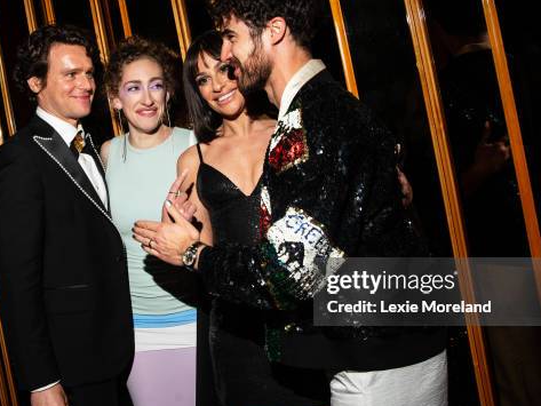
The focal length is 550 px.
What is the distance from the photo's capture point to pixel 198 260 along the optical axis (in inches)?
50.6

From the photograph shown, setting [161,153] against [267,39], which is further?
[161,153]

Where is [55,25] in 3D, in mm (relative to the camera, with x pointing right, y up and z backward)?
(-743, 613, -1897)

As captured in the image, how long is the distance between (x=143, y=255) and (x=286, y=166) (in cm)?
85

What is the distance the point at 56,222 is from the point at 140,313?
0.43 m

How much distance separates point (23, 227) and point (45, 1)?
1.21 m

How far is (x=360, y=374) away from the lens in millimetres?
1208

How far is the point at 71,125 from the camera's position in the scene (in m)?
1.83

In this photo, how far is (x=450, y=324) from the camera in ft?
6.25

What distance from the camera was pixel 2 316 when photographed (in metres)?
1.65

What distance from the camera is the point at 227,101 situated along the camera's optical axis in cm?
183

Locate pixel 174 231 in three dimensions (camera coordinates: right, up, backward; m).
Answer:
(-0.24, -0.07, -1.36)

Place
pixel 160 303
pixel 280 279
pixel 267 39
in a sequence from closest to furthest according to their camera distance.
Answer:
pixel 280 279 → pixel 267 39 → pixel 160 303

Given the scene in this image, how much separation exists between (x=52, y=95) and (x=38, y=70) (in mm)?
116

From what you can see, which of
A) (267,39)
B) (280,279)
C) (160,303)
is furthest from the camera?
(160,303)

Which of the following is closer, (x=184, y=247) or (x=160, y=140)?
(x=184, y=247)

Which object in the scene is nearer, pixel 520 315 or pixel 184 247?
pixel 184 247

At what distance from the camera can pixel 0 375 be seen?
248 centimetres

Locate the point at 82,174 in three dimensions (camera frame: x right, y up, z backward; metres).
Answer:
(-0.59, 0.09, -1.73)

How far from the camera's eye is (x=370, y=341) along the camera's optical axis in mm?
1209

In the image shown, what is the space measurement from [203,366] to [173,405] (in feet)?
0.65

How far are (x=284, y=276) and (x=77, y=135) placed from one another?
104cm

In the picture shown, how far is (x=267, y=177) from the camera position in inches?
47.5
